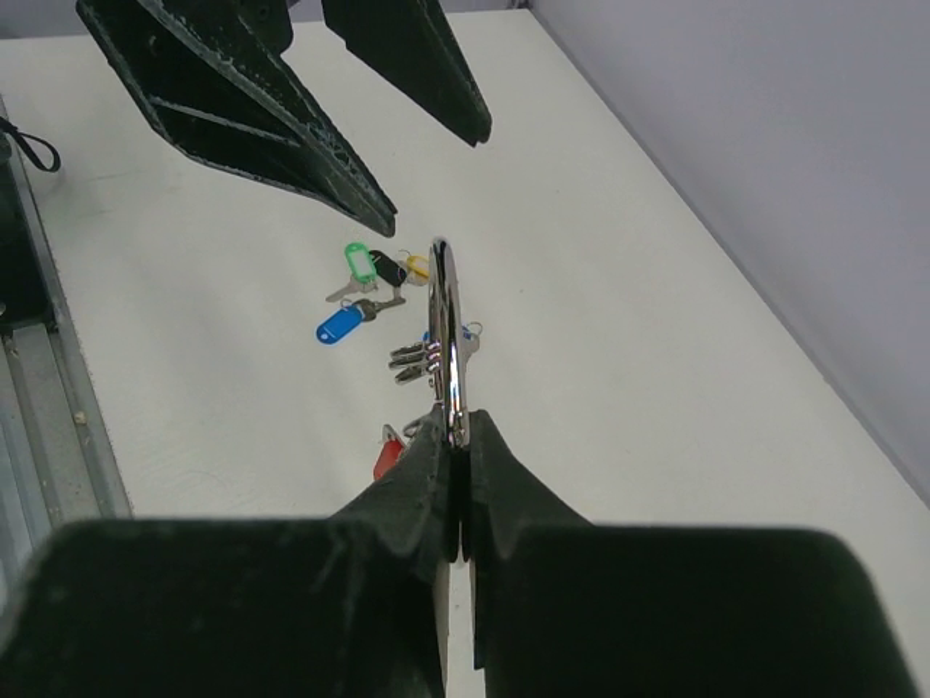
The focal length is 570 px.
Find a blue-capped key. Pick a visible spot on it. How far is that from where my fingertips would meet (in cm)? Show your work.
Where the fingertips would meet: pixel (461, 420), depth ≈ 14.9 cm
Blue-capped key: pixel (346, 319), depth ≈ 52.5 cm
Ahead = object depth - fingertip depth = 52.5 - 14.9 = 37.6 cm
Right of the fingertips ≈ -11.0 cm
Down from the fingertips ≈ -4.9 cm
Distance = √(ahead² + right² + down²) = √(37.6² + (-11.0)² + (-4.9)²) = 39.5 cm
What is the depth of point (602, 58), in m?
0.83
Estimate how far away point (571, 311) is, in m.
0.61
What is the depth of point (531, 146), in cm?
72.2
